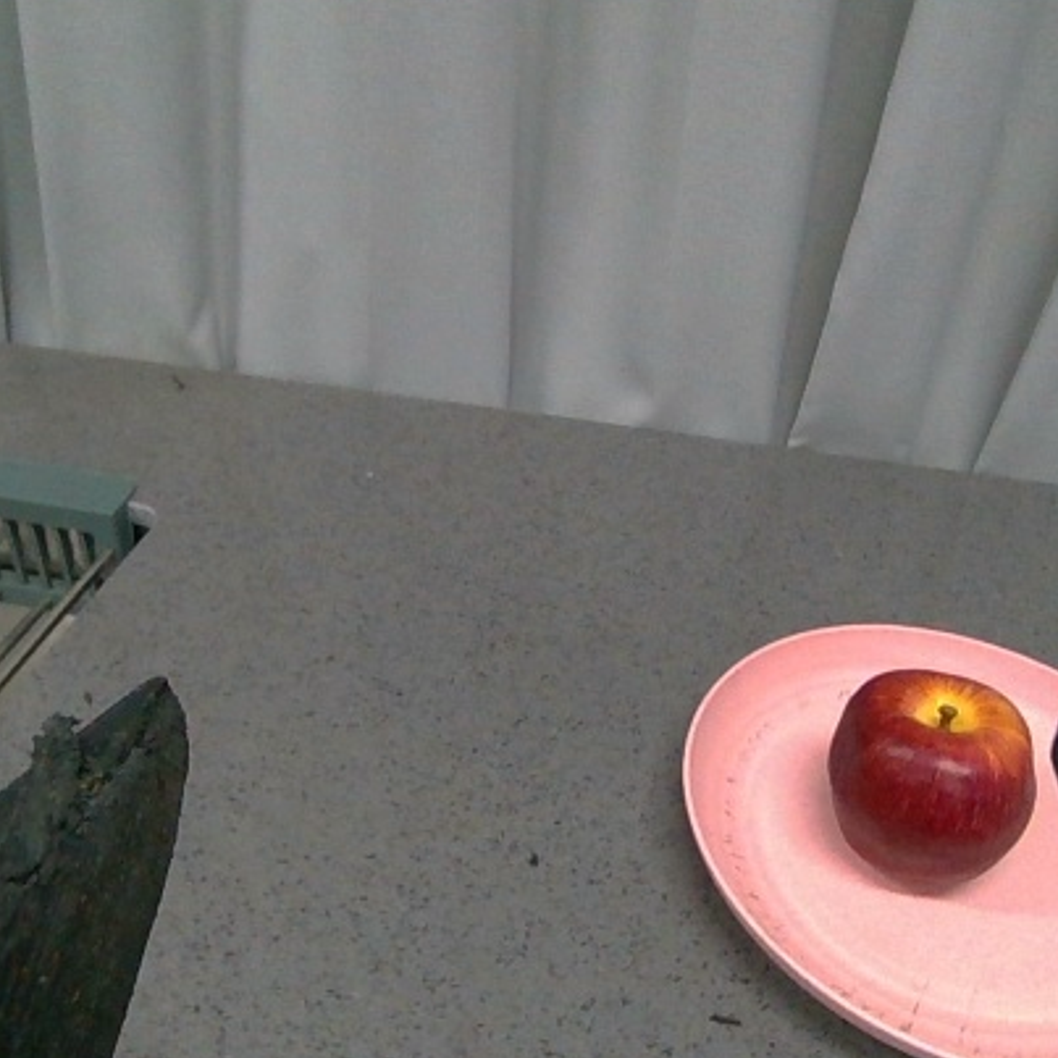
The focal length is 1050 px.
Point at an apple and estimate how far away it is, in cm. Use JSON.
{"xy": [930, 749], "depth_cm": 38.9}
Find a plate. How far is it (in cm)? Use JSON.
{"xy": [983, 977], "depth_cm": 39.1}
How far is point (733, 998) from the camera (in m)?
0.38
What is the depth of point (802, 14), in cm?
58.4
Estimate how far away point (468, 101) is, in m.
0.65
